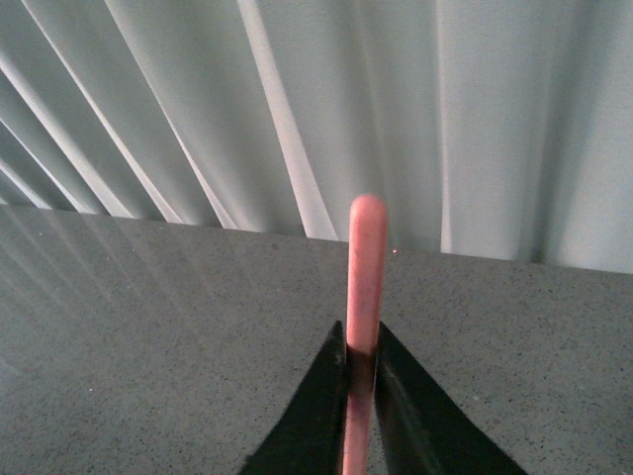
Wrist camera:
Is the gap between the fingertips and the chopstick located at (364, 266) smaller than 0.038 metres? yes
